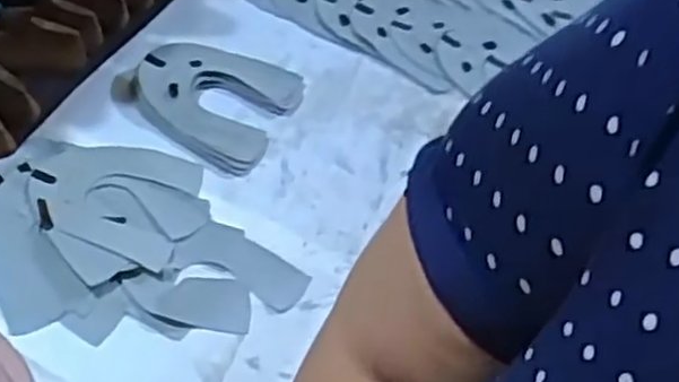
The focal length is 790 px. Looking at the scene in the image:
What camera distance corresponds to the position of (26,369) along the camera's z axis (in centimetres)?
64.1

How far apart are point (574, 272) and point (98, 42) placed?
72.3cm

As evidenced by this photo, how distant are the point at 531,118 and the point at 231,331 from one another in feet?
1.45

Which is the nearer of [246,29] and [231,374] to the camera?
[231,374]

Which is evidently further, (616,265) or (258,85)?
(258,85)

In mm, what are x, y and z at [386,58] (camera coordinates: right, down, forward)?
(53, -162, 990)

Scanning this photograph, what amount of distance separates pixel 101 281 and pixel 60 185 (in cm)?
12.6

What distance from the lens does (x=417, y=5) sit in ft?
3.45

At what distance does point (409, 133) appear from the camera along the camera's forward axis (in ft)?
3.01

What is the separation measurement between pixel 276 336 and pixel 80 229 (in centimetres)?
21.3

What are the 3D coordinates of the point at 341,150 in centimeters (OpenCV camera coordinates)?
(-0.1, -4.4, 87.8)

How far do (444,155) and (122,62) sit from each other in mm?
611

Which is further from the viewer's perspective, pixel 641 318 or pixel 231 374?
pixel 231 374

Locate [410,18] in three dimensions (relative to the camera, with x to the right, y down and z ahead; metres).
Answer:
(0.085, -0.219, 1.034)

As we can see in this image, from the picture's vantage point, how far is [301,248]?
782mm

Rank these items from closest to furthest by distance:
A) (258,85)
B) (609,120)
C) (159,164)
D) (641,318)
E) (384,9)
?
(641,318)
(609,120)
(159,164)
(258,85)
(384,9)

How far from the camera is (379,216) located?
0.83m

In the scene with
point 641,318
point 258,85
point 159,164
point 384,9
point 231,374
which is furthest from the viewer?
point 384,9

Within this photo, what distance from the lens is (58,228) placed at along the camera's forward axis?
721 millimetres

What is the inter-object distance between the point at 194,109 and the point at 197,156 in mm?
60

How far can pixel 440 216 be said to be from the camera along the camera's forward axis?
37.5 cm

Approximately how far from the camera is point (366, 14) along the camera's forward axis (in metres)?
1.03

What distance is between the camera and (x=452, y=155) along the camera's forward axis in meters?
0.38
